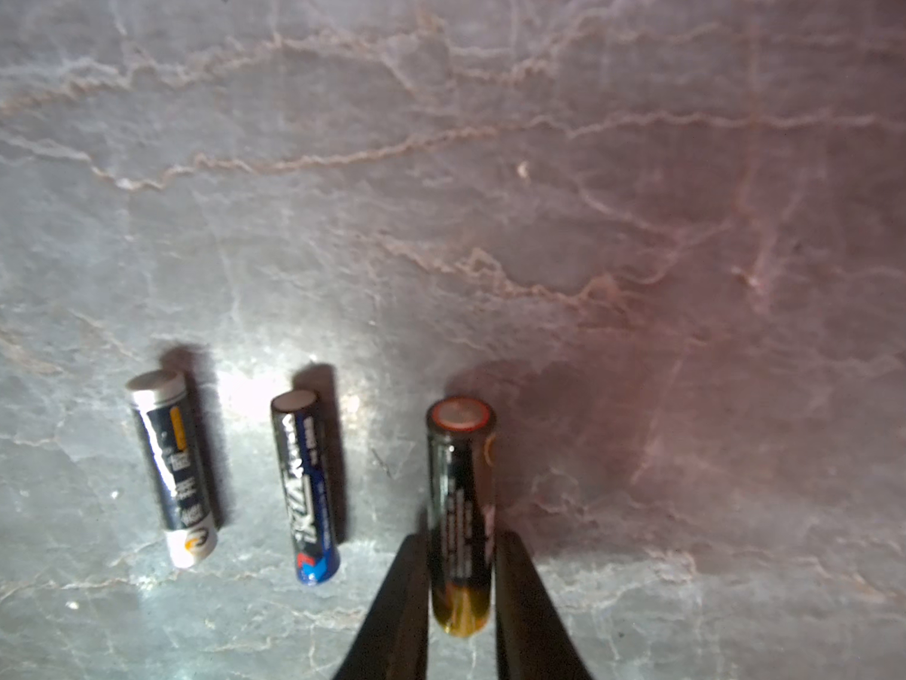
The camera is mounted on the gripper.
Prompt: From the image, estimate how long the blue-tipped battery near (x=297, y=412) really is. Give it in centimetres.
Response: 4.3cm

Prompt: How long does the black battery near (x=460, y=419) measure from end to end? Give it in centimetres.
Response: 5.1cm

Prompt: Can you tell how far the black battery near (x=460, y=419) is from the camera? Give it in centimetres.
Response: 7.7cm

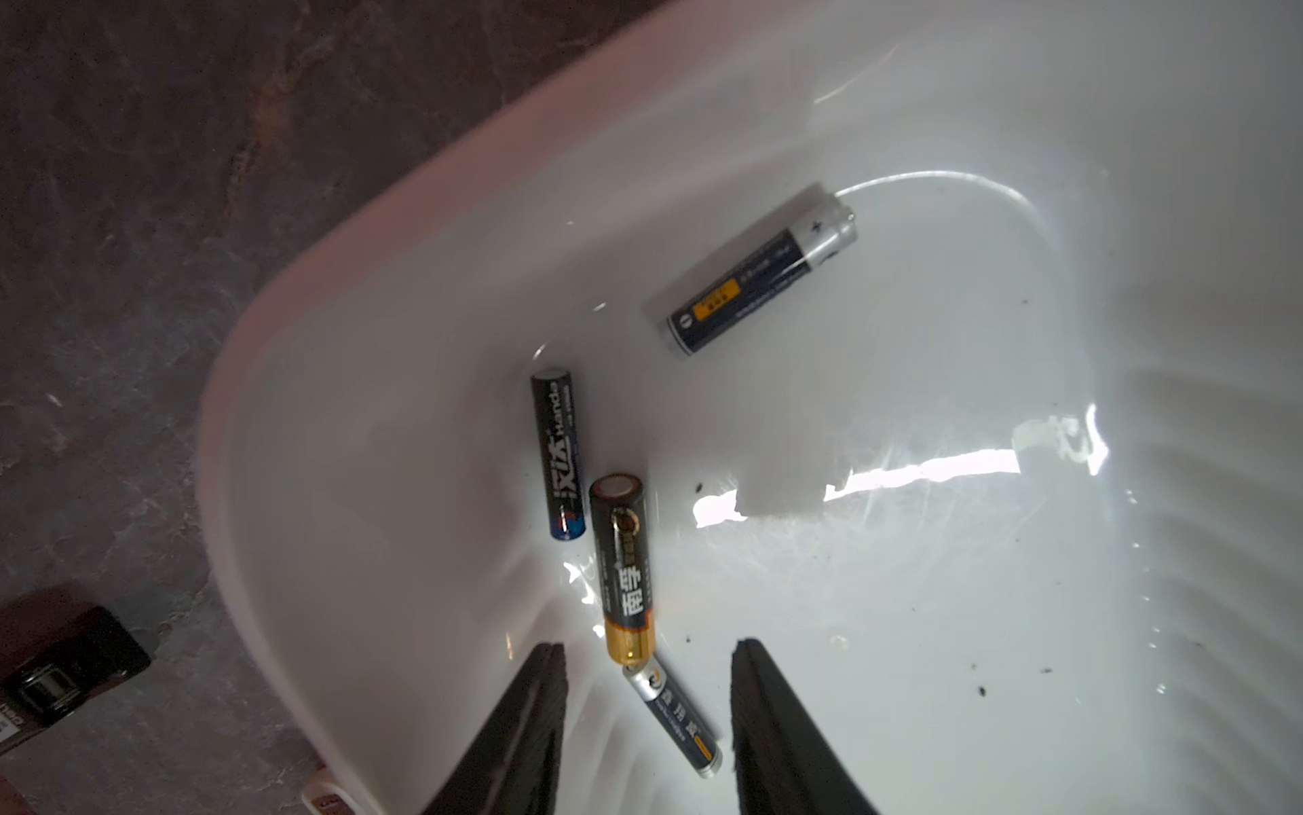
Prompt: From the image, estimate how long the black-and-gold battery near (x=617, y=490) really is. Give it in centimetres.
Response: 5.2cm

Prompt: Can you tell how far the black-and-gold battery near (x=617, y=490) is from the camera? Give it in centimetres.
Response: 11.5cm

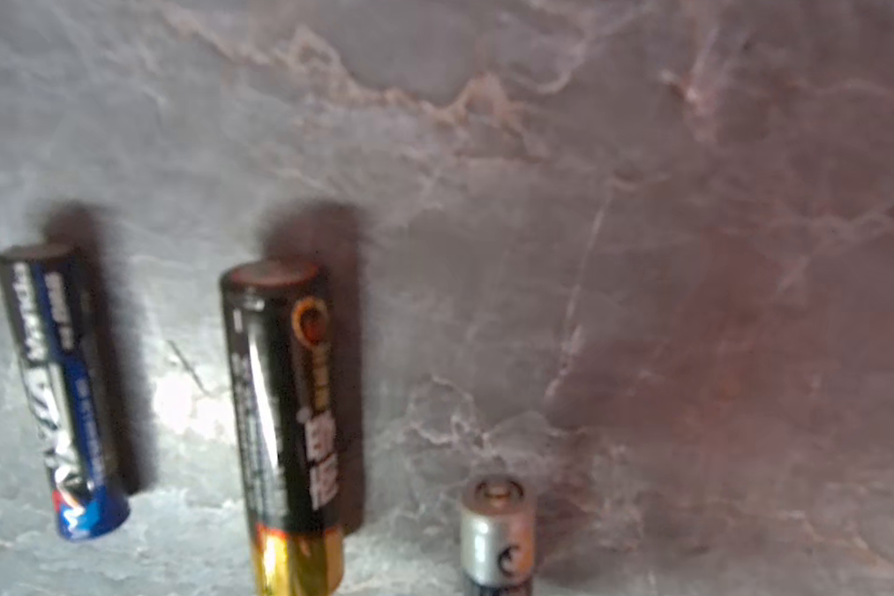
Prompt: From the image, estimate how long the blue-marked battery near (x=40, y=272) really is. Give it in centimetres.
Response: 4.2cm

Prompt: Can you tell how far the blue-marked battery near (x=40, y=272) is from the camera? Give it in centimetres.
Response: 7.9cm

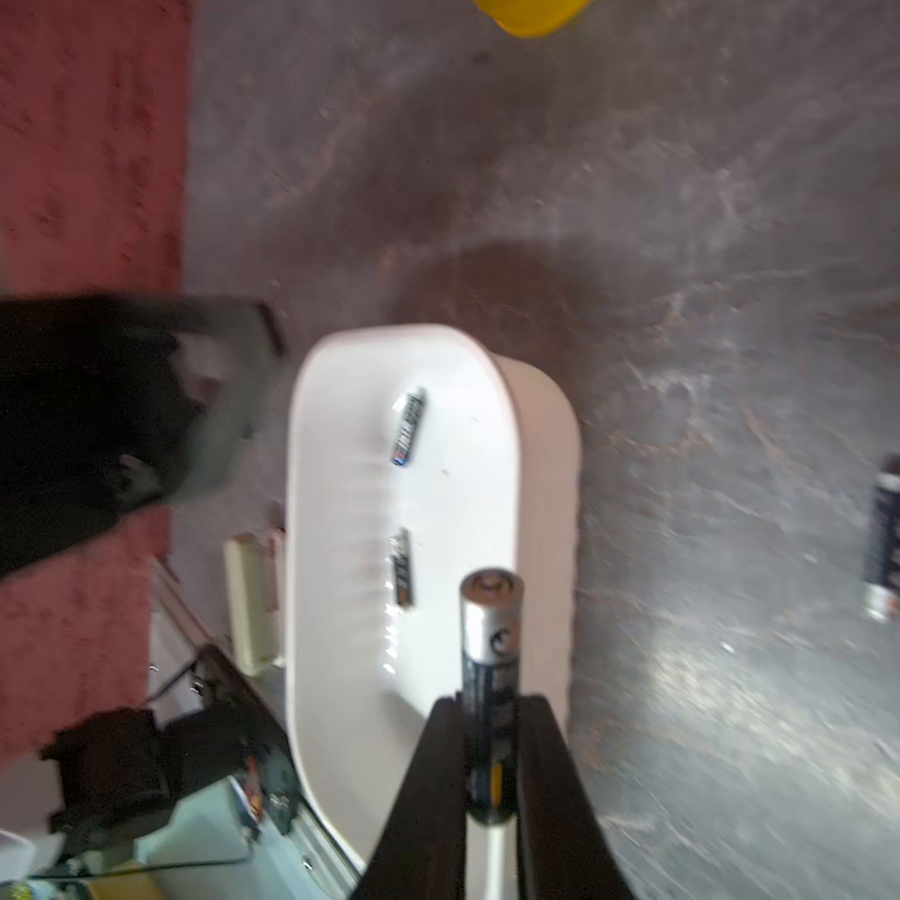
Prompt: From the image, estimate how long the battery near (x=489, y=589) really is. Give it in centimetres.
Response: 4.2cm

Prompt: Can you tell how far the battery near (x=489, y=589) is from the camera? Give it in centimetres.
Response: 7.7cm

